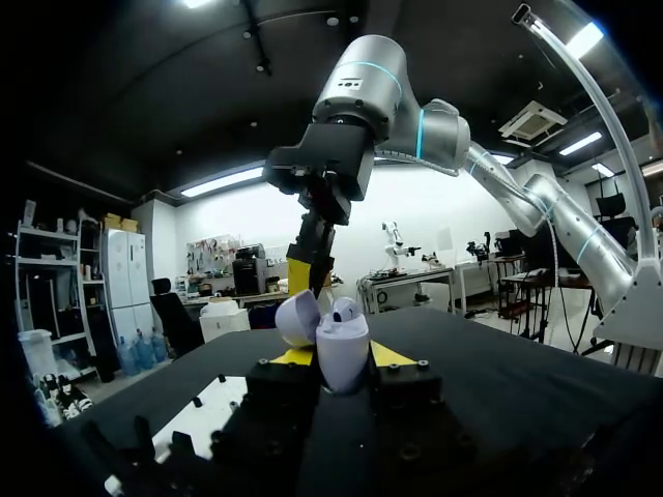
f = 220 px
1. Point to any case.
<342, 348>
